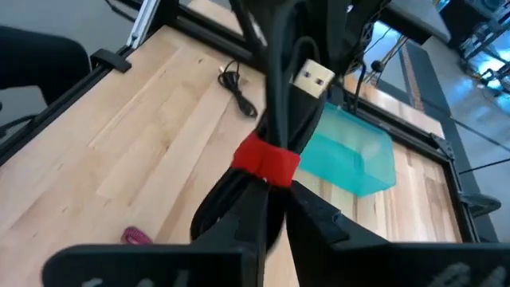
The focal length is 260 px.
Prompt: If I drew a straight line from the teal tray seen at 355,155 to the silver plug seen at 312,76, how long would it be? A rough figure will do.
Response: It's about 47 cm.

